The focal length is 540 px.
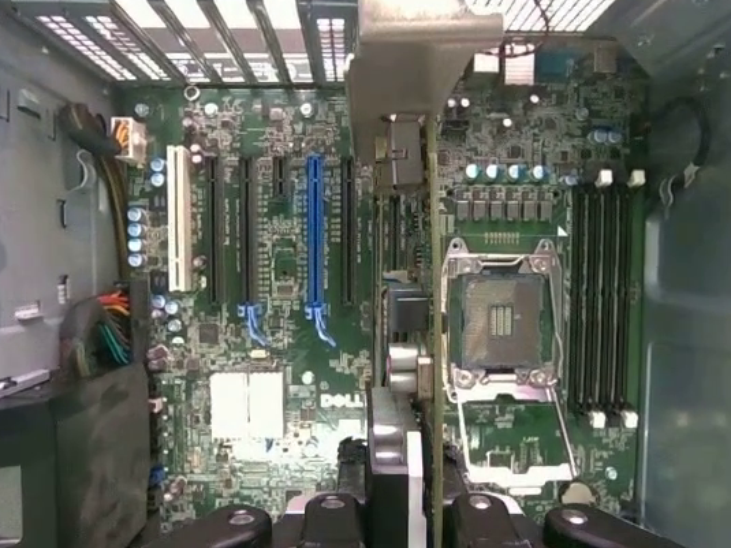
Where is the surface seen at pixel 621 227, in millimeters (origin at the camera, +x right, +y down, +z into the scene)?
(159, -29, 334)

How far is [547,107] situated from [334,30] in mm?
153

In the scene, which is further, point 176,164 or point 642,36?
point 176,164

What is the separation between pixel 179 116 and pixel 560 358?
0.277m

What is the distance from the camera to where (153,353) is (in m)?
0.324

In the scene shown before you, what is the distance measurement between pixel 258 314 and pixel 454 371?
0.126 meters

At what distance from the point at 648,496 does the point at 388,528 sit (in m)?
0.291

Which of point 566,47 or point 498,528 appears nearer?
point 498,528

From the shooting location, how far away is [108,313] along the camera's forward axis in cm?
29.3

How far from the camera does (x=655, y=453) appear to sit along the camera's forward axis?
1.053 ft

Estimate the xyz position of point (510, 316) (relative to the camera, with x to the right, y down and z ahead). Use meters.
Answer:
(0.090, 0.027, 0.335)

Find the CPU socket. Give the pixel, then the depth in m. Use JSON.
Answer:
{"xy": [500, 316], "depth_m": 0.334}

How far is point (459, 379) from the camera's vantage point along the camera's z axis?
0.330m

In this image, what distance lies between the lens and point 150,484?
0.328m

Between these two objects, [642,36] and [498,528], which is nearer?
[498,528]

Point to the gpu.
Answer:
[435, 304]

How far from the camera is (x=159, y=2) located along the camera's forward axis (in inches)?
8.93

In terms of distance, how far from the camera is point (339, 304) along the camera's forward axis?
1.090 feet

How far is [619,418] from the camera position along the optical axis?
0.321m
